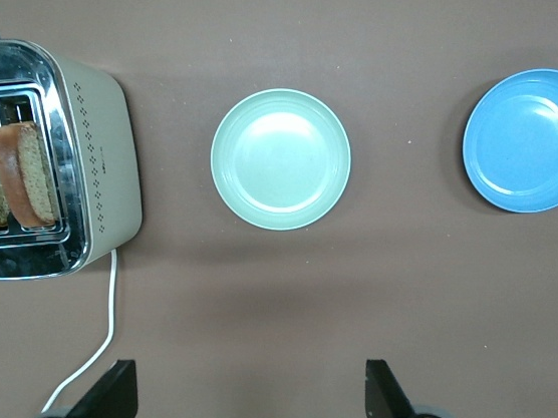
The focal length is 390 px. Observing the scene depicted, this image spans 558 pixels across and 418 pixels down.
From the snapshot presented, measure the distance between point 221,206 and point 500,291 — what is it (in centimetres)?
45.6

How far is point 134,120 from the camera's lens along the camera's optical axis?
57.4 cm

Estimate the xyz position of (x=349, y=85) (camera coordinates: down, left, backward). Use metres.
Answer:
(-0.177, -0.101, -0.562)

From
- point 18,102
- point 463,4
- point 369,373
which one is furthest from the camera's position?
point 463,4

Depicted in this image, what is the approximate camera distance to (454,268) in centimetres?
60.1

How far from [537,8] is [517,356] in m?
0.524

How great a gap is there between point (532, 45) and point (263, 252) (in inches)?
19.08

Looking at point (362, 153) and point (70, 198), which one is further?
point (362, 153)

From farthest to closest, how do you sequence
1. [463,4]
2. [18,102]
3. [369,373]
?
[463,4]
[18,102]
[369,373]

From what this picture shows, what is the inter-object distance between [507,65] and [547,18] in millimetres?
78

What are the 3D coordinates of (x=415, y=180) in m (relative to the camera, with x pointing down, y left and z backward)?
(-0.042, -0.204, -0.582)

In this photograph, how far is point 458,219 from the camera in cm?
58.9

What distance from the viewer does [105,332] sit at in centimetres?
62.7

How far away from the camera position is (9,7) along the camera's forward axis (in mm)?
553

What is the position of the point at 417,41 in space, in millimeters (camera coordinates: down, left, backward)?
(-236, -196, -552)

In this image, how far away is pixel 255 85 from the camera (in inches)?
22.21

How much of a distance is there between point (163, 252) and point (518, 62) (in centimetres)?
59.0

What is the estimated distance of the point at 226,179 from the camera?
57.1 cm

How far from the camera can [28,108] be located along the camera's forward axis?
0.403 metres

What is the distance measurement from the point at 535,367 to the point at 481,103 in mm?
436

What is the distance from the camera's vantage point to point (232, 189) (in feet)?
1.885

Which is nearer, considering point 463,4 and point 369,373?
point 369,373

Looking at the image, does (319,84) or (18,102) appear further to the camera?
(319,84)
